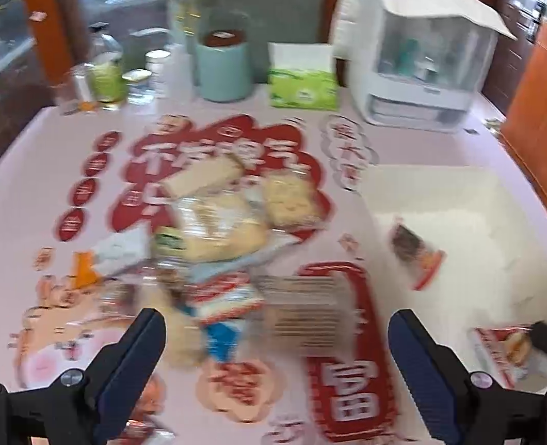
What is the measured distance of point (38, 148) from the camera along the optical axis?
52.9 cm

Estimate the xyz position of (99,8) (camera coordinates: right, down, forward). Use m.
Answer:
(-0.381, -0.473, 0.503)

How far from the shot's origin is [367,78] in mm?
504

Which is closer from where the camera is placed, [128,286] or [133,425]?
[133,425]

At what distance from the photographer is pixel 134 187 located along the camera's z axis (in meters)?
0.455

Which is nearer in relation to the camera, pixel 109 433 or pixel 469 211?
pixel 109 433

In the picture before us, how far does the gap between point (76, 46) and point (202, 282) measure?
0.664 meters

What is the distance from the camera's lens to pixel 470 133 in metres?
0.601

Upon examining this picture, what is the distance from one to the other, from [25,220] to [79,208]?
0.113 meters

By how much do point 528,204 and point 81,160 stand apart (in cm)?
84.7

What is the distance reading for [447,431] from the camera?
59 millimetres

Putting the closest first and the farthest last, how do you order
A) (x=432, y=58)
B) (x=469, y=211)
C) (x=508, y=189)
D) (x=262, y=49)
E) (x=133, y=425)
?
(x=133, y=425)
(x=508, y=189)
(x=469, y=211)
(x=432, y=58)
(x=262, y=49)

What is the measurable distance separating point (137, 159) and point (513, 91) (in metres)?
3.006

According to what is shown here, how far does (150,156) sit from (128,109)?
0.195 metres

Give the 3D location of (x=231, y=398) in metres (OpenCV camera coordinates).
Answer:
(-0.041, 0.173, 0.277)

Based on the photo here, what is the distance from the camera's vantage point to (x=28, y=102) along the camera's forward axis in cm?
128.8

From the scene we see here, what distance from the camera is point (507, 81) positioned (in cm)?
209.1

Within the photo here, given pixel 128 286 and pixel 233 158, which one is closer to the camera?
pixel 128 286

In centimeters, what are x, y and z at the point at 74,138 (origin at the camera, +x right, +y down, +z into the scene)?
(-40.9, -17.5, 54.5)

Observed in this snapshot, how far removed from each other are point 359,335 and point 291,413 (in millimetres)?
113

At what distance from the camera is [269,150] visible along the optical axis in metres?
0.516

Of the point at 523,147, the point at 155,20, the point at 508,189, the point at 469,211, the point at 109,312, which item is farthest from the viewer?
the point at 523,147

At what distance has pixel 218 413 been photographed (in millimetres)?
266
